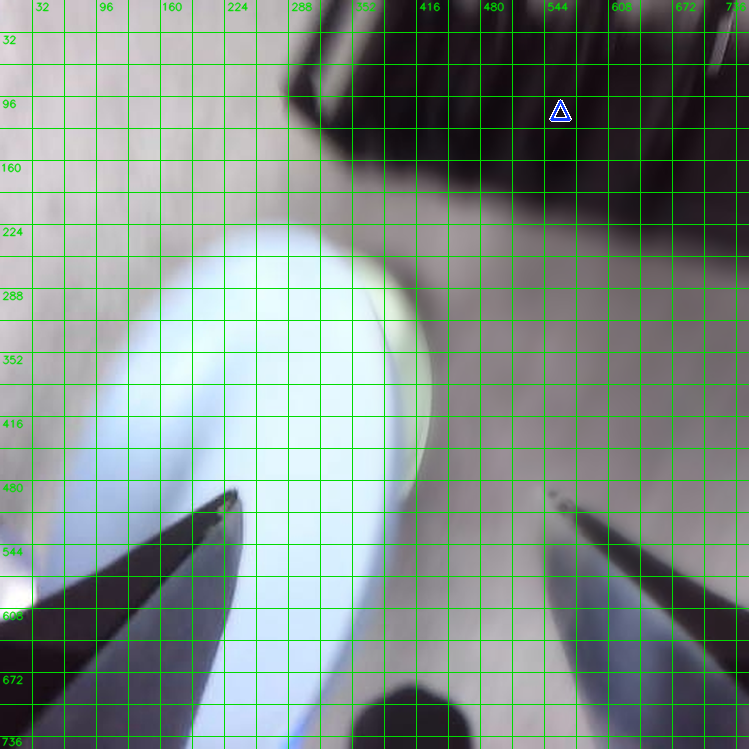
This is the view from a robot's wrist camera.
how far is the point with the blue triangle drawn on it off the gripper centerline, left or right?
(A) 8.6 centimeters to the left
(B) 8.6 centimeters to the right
(B) 8.6 centimeters to the right
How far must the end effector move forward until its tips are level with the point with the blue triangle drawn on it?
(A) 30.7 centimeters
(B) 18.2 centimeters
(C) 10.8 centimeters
(A) 30.7 centimeters
